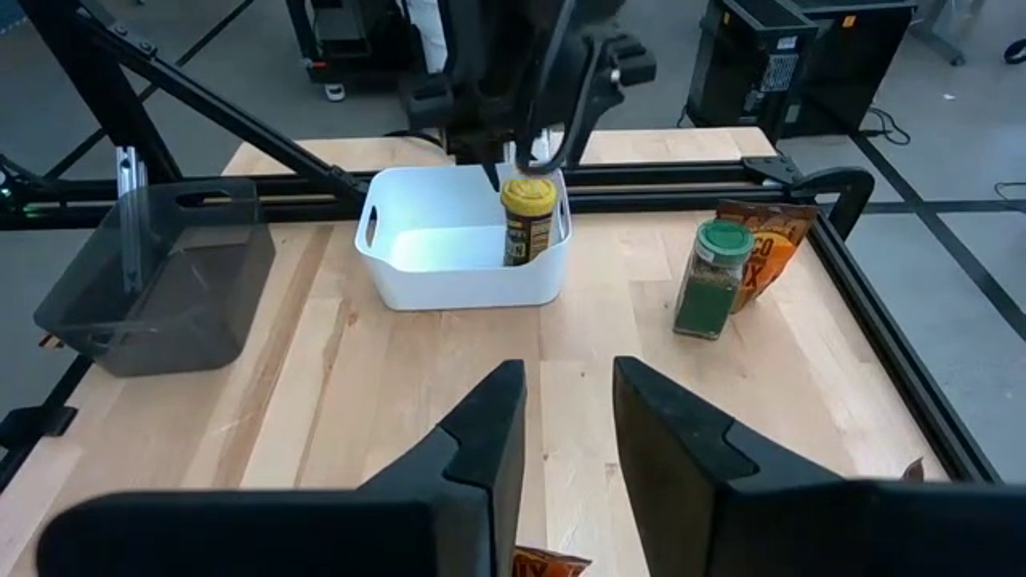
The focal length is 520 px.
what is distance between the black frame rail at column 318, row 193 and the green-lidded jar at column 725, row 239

46.9 centimeters

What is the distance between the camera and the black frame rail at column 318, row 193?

63.2 centimeters

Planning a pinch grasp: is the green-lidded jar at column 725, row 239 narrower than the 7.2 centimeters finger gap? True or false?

true

